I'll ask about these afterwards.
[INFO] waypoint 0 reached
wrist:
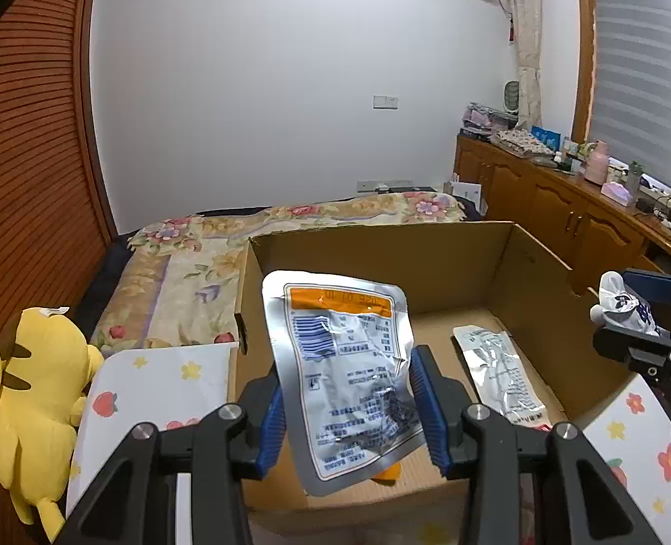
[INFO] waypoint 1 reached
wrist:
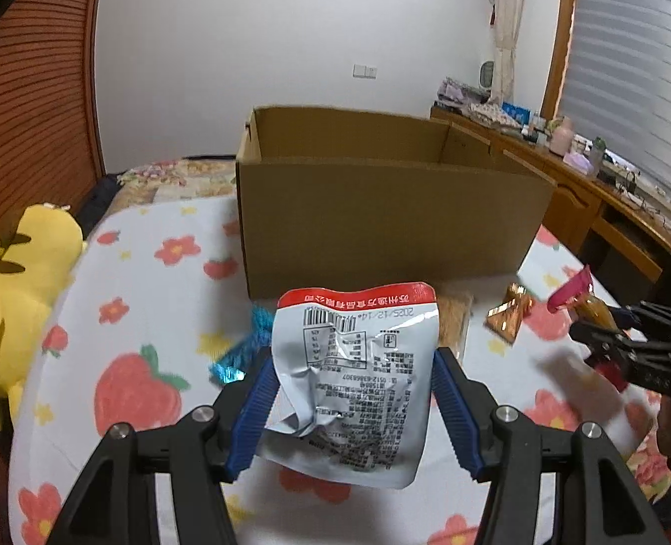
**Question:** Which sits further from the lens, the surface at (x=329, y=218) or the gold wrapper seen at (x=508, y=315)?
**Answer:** That would be the gold wrapper seen at (x=508, y=315).

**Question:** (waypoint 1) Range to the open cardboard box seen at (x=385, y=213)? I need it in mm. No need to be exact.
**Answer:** Close to 226mm.

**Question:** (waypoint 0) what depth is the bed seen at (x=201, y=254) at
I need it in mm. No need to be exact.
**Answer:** 995mm.

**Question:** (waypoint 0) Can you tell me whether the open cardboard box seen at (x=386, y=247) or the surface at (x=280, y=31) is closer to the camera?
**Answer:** Pretty sure it's the open cardboard box seen at (x=386, y=247).

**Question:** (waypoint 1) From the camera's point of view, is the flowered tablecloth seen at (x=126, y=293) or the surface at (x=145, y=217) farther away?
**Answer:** The surface at (x=145, y=217), I'd say.

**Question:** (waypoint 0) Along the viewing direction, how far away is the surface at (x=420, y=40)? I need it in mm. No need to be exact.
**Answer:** Estimated at 1539mm.

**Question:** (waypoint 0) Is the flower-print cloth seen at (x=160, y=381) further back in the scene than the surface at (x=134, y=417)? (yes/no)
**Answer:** Yes.

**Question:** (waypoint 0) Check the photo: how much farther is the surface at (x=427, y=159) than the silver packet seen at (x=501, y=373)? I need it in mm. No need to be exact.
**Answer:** Looks like 1799mm.

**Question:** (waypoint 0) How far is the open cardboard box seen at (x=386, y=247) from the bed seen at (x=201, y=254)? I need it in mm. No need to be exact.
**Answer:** About 861mm, straight-line.

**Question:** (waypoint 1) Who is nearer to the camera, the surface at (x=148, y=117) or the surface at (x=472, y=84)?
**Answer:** The surface at (x=148, y=117).

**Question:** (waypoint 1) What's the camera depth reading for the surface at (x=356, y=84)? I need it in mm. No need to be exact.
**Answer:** Depth: 1851mm.

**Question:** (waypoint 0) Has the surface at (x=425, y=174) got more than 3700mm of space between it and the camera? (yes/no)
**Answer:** No.

